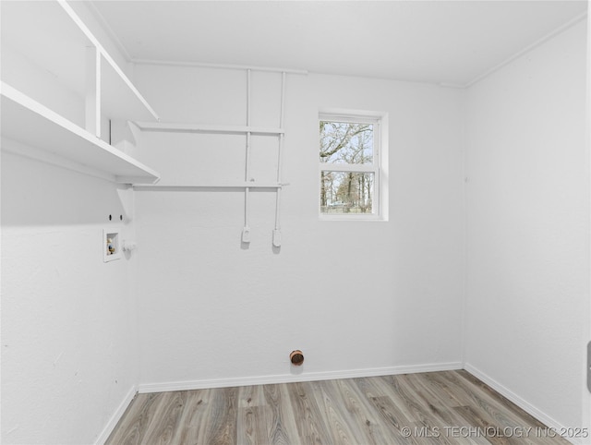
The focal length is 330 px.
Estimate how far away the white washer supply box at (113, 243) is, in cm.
188.3
